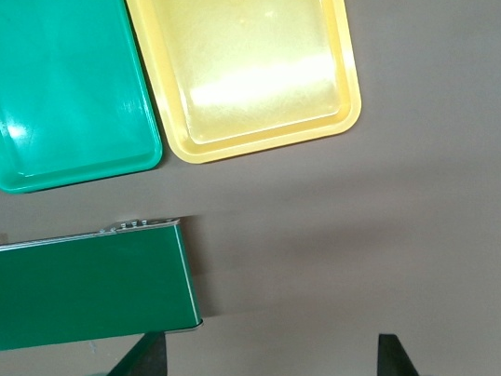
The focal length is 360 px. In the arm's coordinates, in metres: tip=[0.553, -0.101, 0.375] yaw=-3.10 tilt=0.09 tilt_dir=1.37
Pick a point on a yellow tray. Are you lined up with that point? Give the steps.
Yellow tray: at (246, 72)
Going straight down, the gripper lands at: (294, 200)
Offset right in the picture ≈ -0.064 m
Offset up in the picture ≈ 0.180 m
Picture right, in the arm's axes = (cos(yaw), sin(yaw)) = (cos(-3.10), sin(-3.10)) = (-0.999, -0.042)
Picture up, in the arm's axes = (-sin(yaw), cos(yaw)) = (0.042, -0.999)
Move = offset right × picture right + offset up × picture up = -0.064 × (-0.999, -0.042) + 0.180 × (0.042, -0.999) = (0.071, -0.177) m
Target = tip + move = (0.553, -0.101) + (0.071, -0.177) = (0.624, -0.278) m
Length of the move = √(0.071² + (-0.177)²) = 0.191 m
Lined up (within 0.02 m)? 0.191 ≥ 0.02, so no
